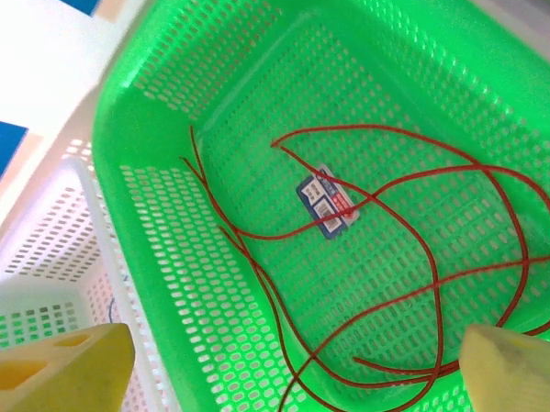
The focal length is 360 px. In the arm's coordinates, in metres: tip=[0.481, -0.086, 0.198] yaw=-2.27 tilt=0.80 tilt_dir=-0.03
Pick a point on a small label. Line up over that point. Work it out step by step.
Small label: at (328, 203)
Going straight down, the gripper lands at: (437, 294)
Error right in the image ≈ -0.080 m
Error up in the image ≈ 0.067 m
Image right, in the arm's axes = (cos(yaw), sin(yaw)) = (cos(-2.27), sin(-2.27)) = (-0.644, -0.765)
Image up, in the arm's axes = (-sin(yaw), cos(yaw)) = (0.765, -0.644)
Move = error right * image right + error up * image up = -0.080 * (-0.644, -0.765) + 0.067 * (0.765, -0.644) = (0.103, 0.018) m
Target = tip + move = (0.481, -0.086) + (0.103, 0.018) = (0.584, -0.068) m
Length of the move = sqrt(0.103^2 + 0.018^2) = 0.105 m
Lined up already (within 0.02 m)? 0.105 >= 0.02, so no
